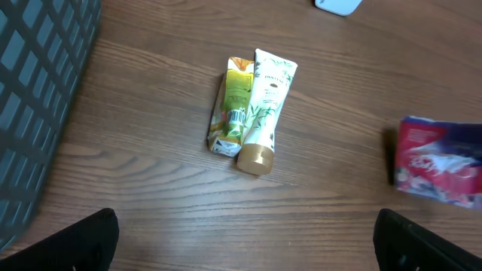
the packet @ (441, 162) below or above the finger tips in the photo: above
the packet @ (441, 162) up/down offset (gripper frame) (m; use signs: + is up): -0.117
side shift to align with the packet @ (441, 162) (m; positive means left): -0.289
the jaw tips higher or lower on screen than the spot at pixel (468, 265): higher
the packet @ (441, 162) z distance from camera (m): 0.350
